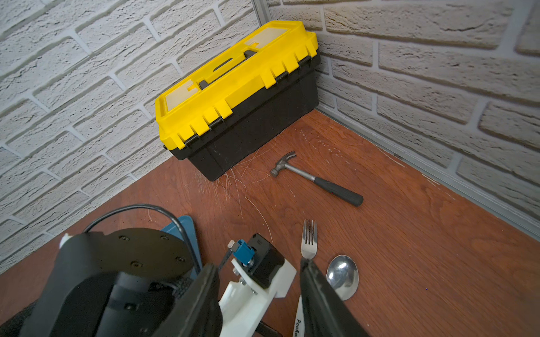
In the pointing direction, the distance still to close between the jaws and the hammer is 179 mm.
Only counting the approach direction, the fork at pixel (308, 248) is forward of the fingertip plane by 138 mm.
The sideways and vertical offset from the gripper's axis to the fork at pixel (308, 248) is 68 mm right and 141 mm down.
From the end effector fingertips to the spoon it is 204 mm.
